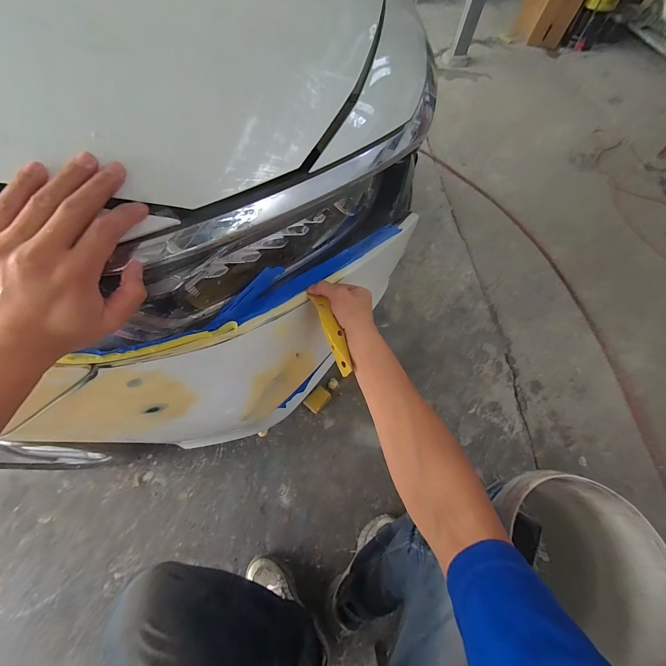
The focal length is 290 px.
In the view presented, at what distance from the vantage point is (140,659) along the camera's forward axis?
0.376 metres

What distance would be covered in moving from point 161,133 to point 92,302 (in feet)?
3.095

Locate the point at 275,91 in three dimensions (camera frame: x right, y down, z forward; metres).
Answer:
(-0.186, -0.778, 0.945)

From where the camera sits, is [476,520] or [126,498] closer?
[476,520]

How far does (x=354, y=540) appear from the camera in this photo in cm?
78.5

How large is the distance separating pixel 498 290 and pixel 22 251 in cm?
135.6

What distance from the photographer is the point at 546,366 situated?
1061 millimetres

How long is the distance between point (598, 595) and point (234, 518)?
826 mm

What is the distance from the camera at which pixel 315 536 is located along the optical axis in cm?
78.7

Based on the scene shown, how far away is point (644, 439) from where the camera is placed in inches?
38.31

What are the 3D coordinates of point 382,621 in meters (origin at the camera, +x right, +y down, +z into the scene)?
(0.119, 0.697, 0.708)

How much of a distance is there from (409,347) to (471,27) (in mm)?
2372

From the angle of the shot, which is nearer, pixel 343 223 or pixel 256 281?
pixel 256 281

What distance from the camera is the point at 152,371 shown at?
1.114 ft

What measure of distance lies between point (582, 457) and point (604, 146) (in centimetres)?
189.2

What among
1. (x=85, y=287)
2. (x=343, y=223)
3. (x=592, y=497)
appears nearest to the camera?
(x=85, y=287)

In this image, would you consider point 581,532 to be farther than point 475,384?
No

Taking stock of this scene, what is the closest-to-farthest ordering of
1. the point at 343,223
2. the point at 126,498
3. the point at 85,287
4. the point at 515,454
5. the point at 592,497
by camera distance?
the point at 85,287, the point at 343,223, the point at 592,497, the point at 126,498, the point at 515,454

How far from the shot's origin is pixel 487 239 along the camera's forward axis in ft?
4.318

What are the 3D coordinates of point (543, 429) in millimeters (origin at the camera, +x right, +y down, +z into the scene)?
(690, 318, 963)

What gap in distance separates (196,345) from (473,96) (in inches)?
100.70

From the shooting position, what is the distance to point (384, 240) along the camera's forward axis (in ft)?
1.757

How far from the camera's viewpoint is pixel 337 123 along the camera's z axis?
35.3 centimetres
